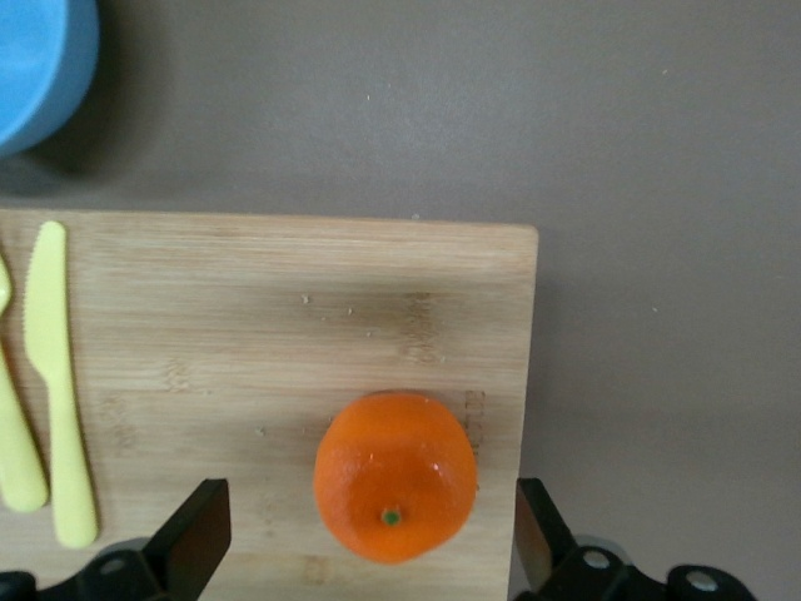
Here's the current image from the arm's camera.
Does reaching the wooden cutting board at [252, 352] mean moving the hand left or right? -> Left
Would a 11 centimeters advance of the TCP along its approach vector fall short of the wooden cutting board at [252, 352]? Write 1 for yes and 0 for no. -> 0
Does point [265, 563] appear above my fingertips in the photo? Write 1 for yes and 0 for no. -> 0
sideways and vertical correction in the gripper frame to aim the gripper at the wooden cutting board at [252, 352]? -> Left 6.7 centimeters / up 3.2 centimeters
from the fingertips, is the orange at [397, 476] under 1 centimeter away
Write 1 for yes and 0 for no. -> 0
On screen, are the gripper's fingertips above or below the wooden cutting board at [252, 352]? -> Below
